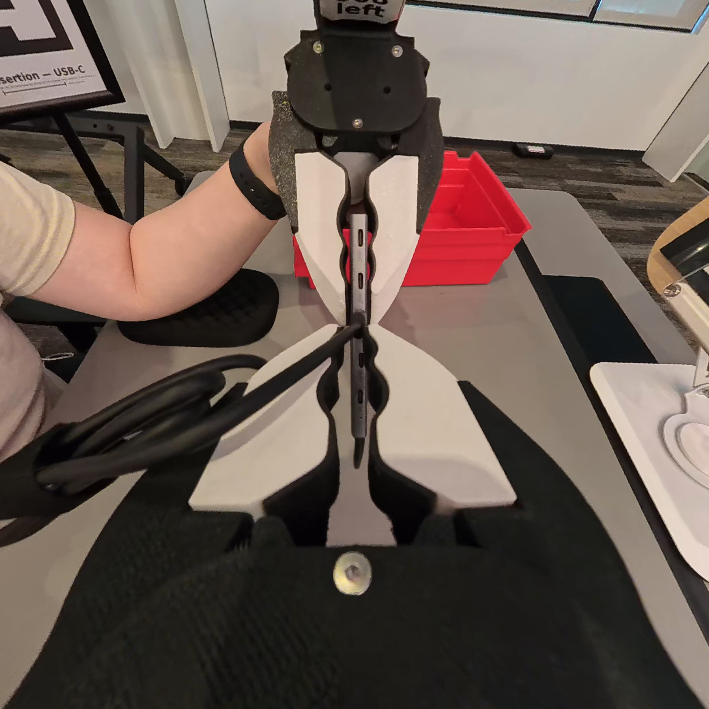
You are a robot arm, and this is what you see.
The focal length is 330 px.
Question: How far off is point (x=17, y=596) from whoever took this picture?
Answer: 250 millimetres from the camera.

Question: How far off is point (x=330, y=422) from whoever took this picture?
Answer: 83 millimetres from the camera.

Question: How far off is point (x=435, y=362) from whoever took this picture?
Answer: 103 millimetres from the camera.

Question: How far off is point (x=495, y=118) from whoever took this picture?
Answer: 2437 millimetres from the camera.

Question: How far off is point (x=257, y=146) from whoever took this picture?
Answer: 262 millimetres from the camera.

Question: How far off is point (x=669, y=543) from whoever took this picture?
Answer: 296 millimetres from the camera.

